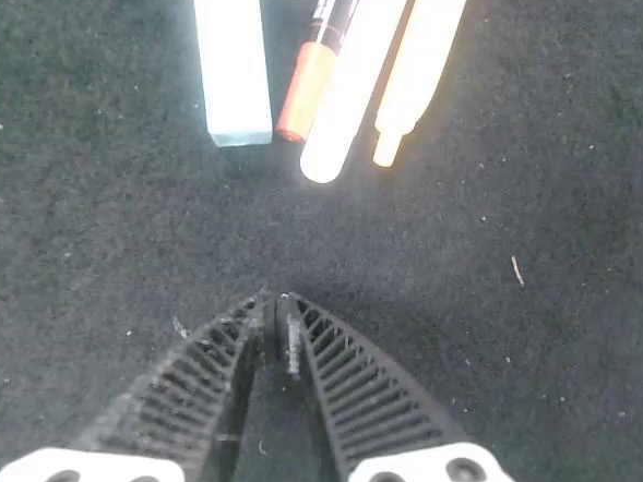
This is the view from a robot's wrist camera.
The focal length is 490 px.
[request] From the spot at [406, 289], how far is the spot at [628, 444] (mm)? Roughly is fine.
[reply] 81
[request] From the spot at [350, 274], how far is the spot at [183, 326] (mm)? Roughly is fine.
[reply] 48
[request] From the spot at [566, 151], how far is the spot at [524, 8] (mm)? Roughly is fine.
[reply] 45
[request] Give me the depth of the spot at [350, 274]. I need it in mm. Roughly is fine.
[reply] 139
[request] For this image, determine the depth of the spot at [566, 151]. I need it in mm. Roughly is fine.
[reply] 150
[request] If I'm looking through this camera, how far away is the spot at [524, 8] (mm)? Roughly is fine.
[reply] 151
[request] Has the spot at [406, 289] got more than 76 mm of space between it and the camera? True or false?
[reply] True
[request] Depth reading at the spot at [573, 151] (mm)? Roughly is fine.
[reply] 150
